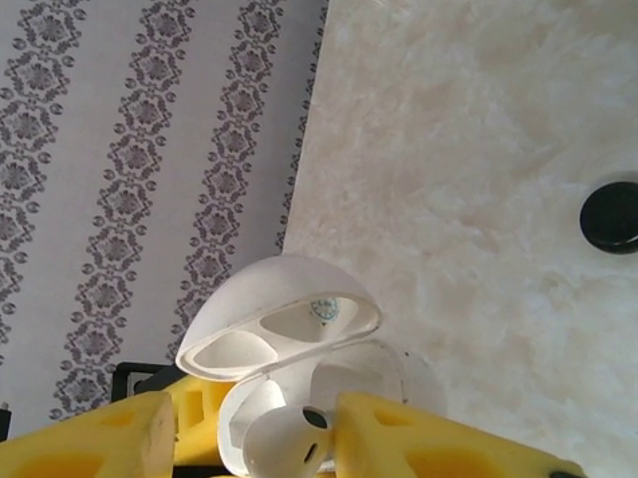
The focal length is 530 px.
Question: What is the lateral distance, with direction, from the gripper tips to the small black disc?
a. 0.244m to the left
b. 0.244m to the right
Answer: b

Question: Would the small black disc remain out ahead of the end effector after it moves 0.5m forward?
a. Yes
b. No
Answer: b

